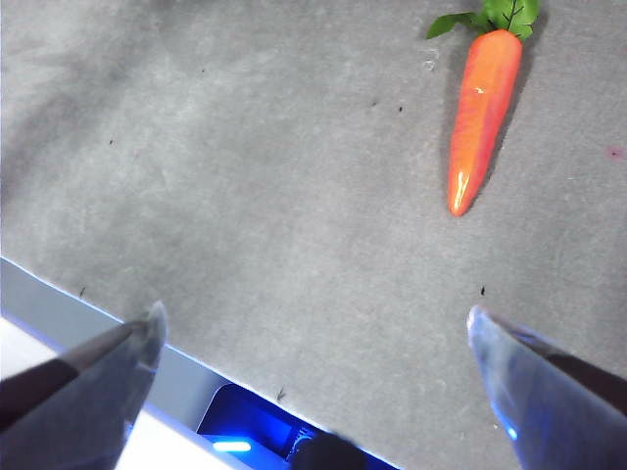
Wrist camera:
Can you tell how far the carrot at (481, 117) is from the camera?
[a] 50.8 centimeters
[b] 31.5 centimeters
b
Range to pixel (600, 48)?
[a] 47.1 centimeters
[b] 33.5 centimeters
b
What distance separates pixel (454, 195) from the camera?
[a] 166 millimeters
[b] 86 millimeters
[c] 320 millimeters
c
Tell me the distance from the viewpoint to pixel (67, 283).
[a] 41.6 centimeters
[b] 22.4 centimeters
a
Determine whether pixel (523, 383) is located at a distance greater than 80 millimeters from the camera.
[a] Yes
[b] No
a
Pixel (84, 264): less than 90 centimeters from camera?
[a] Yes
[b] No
a
